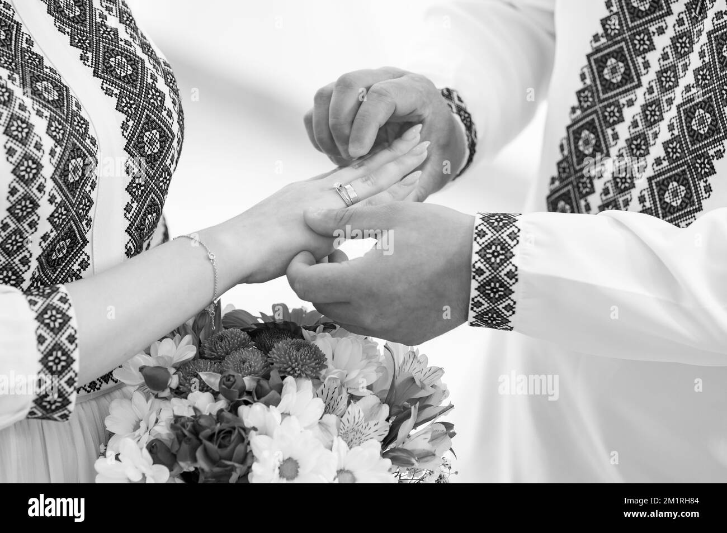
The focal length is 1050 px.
the embroidered sleeve cuff at [55, 352] overall length: 9.8 cm
length (the silver chain bracelet): 7.9 cm
the bridal bouquet camera depth: 78.9 cm
